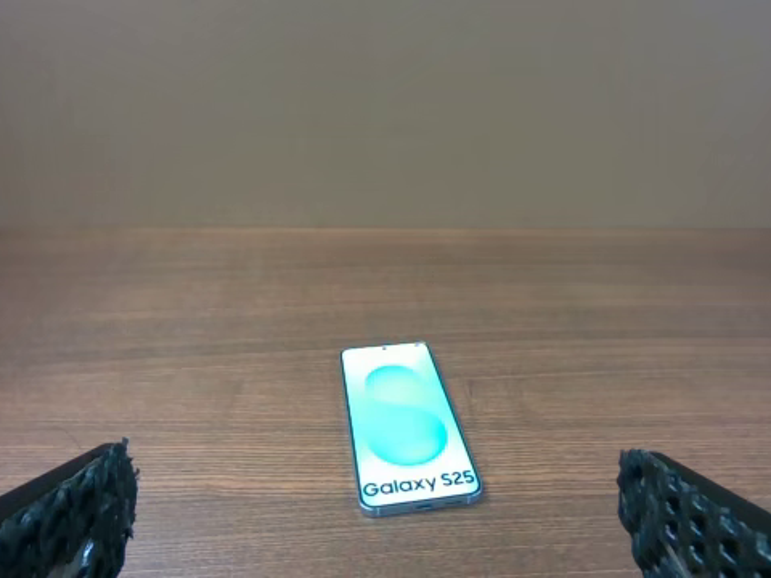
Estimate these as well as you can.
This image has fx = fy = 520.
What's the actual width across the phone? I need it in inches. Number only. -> 2.7
